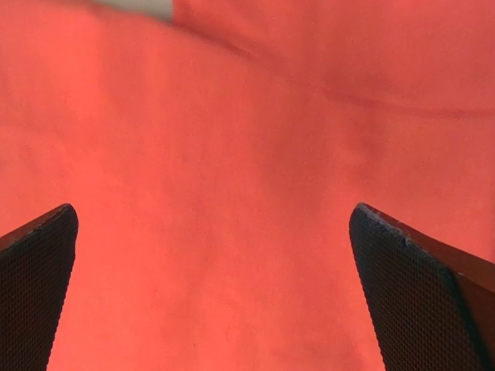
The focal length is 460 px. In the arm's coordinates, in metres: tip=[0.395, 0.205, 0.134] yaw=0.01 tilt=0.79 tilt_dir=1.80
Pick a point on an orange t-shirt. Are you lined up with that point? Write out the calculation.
Orange t-shirt: pixel (90, 137)
Spot straight below the gripper: (263, 163)
Gap right in the image ≈ -0.108 m
Gap up in the image ≈ 0.014 m
Image right, in the arm's axes = (cos(yaw), sin(yaw)) = (cos(0.01), sin(0.01)) = (1.000, 0.010)
Image up, in the arm's axes = (-sin(yaw), cos(yaw)) = (-0.010, 1.000)
Move = gap right × image right + gap up × image up = -0.108 × (1.000, 0.010) + 0.014 × (-0.010, 1.000) = (-0.108, 0.013) m
Goal = tip + move = (0.395, 0.205) + (-0.108, 0.013) = (0.287, 0.218) m
Distance to move = √((-0.108)² + 0.013²) = 0.109 m
Lined up (within 0.02 m)? 0.109 ≥ 0.02, so no
